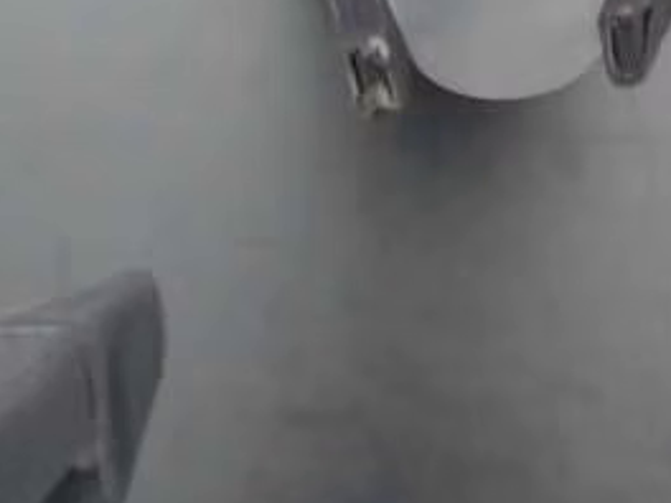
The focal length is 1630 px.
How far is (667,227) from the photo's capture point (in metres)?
0.423

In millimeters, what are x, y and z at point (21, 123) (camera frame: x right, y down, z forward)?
(-84, -35, 444)

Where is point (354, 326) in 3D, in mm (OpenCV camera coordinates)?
(5, 18, 390)

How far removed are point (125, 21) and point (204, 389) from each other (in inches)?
5.97

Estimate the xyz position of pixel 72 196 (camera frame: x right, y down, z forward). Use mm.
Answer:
(-67, -14, 422)

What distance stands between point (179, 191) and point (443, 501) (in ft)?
0.395

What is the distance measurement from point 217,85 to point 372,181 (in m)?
0.060

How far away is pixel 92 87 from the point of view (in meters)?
0.458

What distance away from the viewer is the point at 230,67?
46.9 centimetres

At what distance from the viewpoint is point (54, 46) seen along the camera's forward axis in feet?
1.547

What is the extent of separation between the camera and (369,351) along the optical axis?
0.384 metres

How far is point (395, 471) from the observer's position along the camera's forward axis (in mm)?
356

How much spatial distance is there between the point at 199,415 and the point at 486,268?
0.086 metres

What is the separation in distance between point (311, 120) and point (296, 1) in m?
0.061

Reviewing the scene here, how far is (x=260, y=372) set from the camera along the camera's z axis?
0.378 meters

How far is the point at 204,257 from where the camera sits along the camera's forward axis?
1.335 feet

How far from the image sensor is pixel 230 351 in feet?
1.254

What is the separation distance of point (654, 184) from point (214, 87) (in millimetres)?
126
